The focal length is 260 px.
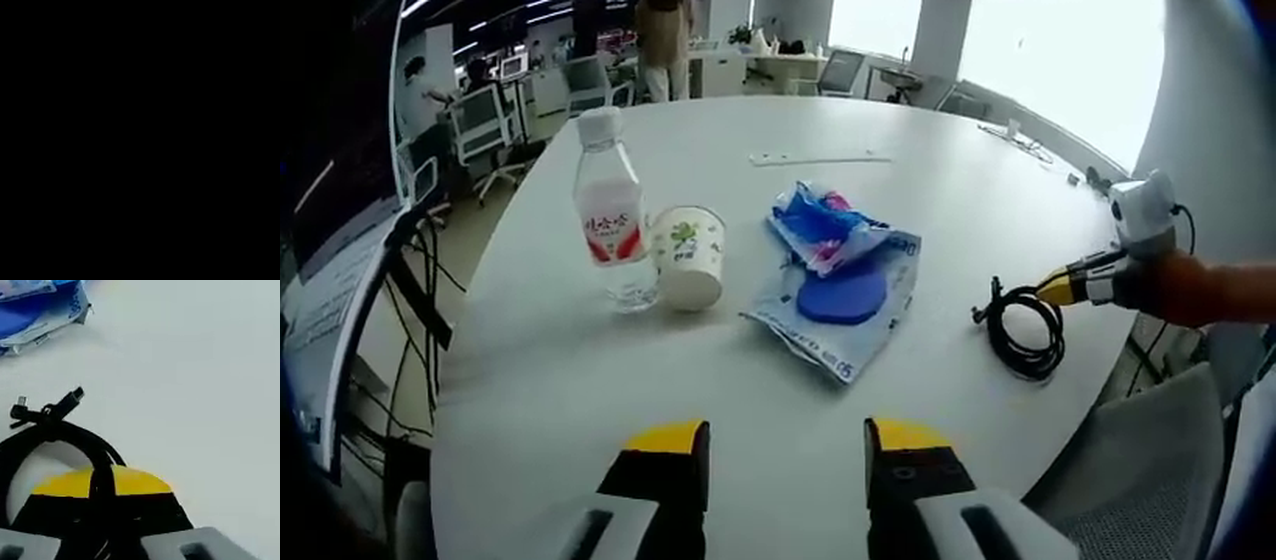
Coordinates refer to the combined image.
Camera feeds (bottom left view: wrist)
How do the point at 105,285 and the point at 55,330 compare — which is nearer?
the point at 55,330

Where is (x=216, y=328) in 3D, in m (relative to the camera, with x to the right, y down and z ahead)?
(0.078, -0.087, 0.237)

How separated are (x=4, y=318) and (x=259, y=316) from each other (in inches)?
11.11

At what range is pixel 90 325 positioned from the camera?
0.779ft

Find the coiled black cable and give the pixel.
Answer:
[24, 464]

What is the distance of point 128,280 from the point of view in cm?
27.7

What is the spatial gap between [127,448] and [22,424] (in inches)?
3.17

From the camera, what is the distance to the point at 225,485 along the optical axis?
166mm

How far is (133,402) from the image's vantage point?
0.644 feet

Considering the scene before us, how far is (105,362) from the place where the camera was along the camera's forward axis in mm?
215

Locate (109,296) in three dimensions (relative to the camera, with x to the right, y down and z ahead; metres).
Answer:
(-0.032, -0.137, 0.261)

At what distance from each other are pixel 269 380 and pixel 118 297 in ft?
0.596

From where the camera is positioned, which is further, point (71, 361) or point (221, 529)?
point (71, 361)

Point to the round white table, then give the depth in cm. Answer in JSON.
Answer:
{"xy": [278, 348], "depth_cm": 22.5}

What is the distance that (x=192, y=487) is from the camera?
16.6cm

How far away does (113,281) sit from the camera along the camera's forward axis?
277 millimetres

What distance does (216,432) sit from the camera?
18.4 cm

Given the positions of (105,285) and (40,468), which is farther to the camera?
(105,285)

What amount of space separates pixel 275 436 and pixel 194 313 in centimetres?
14.9
